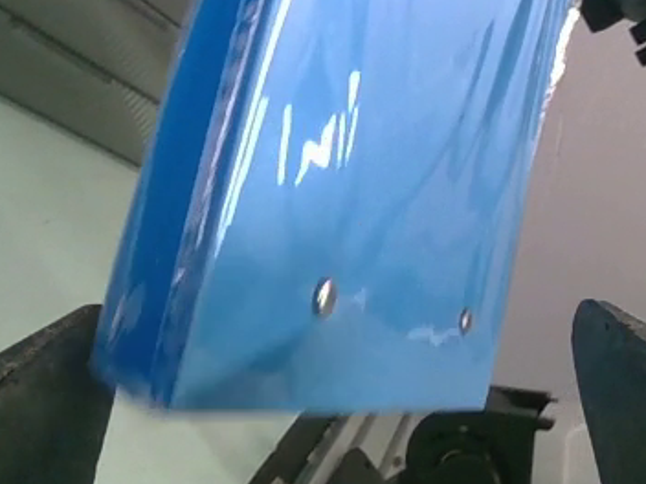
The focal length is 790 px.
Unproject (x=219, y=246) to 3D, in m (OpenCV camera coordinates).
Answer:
(-0.016, 0.001, 0.126)

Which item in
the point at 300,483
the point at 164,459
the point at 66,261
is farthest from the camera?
the point at 300,483

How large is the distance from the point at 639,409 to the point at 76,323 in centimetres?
9.1

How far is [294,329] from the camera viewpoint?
14.9 cm

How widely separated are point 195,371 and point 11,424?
0.030 meters

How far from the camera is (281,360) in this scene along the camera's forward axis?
0.148 metres

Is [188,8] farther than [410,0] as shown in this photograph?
Yes

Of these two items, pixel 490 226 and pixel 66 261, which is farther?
pixel 66 261

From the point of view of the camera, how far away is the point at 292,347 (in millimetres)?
150

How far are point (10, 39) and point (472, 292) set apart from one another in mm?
336

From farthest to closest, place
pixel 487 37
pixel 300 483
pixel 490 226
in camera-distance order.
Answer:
pixel 300 483 → pixel 490 226 → pixel 487 37

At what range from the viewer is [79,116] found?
1.675ft

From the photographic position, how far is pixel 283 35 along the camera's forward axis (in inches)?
5.22

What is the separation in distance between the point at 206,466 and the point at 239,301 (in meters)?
0.328

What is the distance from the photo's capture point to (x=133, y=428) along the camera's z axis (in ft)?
1.341

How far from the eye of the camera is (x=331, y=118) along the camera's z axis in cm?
14.9

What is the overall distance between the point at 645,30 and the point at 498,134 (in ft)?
0.652

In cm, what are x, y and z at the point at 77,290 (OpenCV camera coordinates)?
(-13.4, 2.7, 43.8)

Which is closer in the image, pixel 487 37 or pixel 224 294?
pixel 224 294

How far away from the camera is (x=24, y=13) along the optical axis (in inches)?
17.28

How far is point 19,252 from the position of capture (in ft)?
1.374

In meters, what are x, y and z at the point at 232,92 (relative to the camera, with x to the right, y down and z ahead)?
(-0.014, -0.024, 0.126)

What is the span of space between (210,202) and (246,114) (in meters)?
0.016
